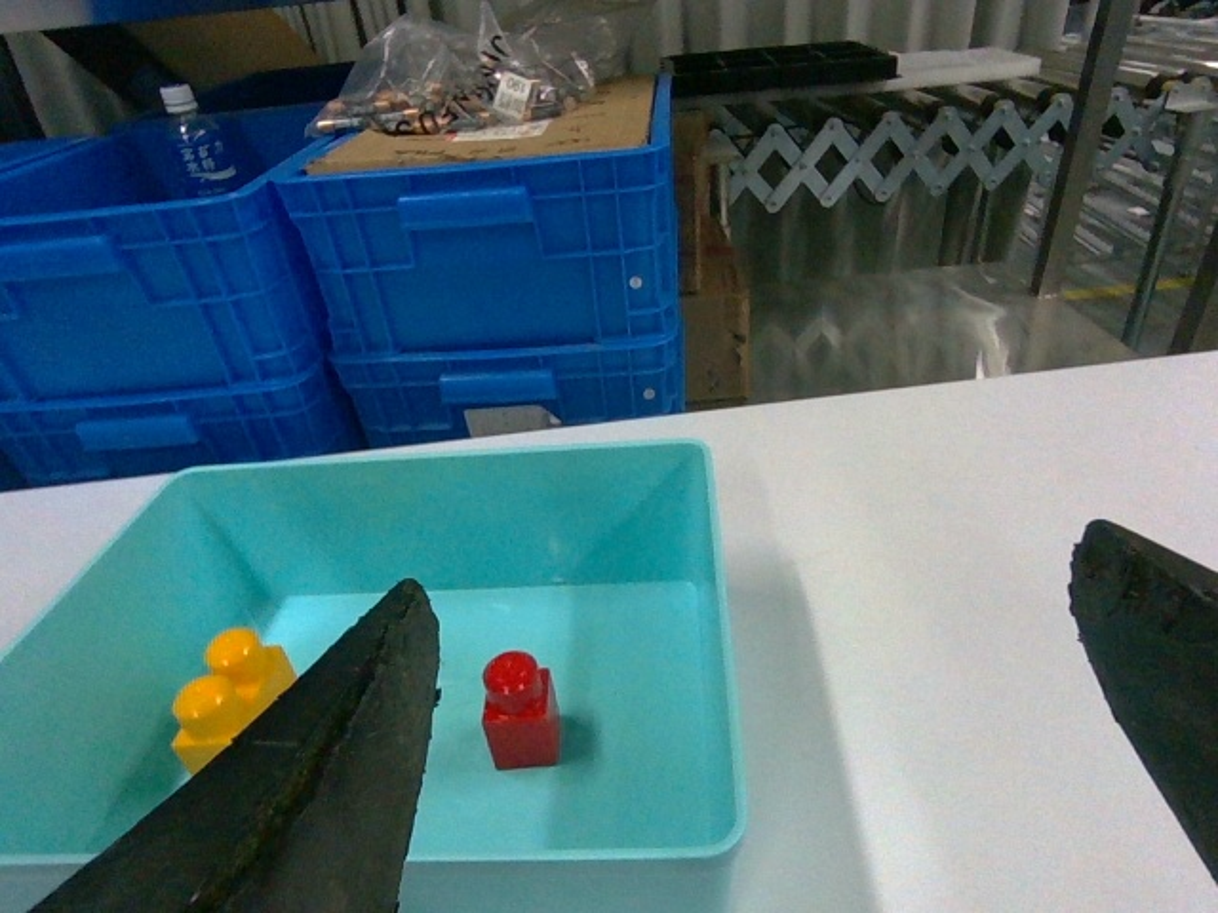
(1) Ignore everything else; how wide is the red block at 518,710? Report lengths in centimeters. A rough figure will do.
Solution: 4
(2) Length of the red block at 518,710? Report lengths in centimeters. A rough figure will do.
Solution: 6
